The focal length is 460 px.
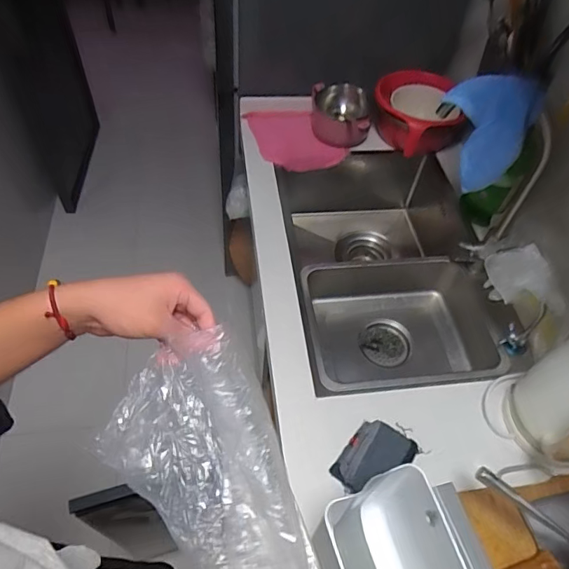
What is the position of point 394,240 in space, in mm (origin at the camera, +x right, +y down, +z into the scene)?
(344, -137, 1435)

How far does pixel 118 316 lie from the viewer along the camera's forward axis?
426 millimetres

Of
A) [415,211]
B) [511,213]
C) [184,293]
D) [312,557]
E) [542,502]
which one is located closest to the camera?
[312,557]

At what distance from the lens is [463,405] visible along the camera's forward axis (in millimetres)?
828

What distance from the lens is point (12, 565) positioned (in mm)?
283

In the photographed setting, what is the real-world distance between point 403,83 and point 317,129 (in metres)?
0.283

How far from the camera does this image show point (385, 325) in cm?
103.0

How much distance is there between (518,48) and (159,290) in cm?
97.6

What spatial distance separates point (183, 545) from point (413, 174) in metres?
1.193

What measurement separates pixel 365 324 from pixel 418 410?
337 millimetres

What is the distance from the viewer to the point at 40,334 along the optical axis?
42.2 centimetres

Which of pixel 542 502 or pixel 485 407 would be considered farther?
pixel 485 407

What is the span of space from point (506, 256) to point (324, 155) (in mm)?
649

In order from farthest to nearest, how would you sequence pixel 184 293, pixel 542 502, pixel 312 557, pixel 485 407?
pixel 485 407 → pixel 542 502 → pixel 184 293 → pixel 312 557

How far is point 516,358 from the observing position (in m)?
0.919

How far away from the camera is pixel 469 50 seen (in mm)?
1372

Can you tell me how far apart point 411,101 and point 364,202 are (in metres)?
0.322

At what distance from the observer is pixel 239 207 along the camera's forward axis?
4.783 ft

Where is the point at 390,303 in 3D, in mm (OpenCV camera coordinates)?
(254, 44, 1102)

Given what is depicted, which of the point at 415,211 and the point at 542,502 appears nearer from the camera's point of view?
the point at 542,502

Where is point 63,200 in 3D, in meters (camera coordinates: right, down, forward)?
(-1.070, -0.409, 2.228)

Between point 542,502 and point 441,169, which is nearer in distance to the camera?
point 542,502

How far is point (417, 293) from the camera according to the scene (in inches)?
43.37
